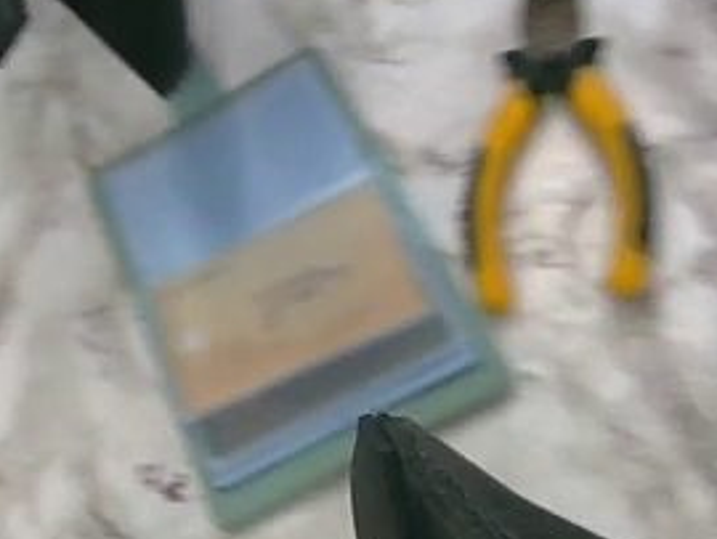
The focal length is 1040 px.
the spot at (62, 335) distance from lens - 382 millimetres
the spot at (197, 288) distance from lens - 375 millimetres
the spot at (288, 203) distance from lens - 382 millimetres
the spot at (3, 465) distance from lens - 362 millimetres
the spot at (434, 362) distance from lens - 340 millimetres
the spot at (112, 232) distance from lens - 398 millimetres
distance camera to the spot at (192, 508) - 337 millimetres
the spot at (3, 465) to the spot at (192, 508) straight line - 78 millimetres
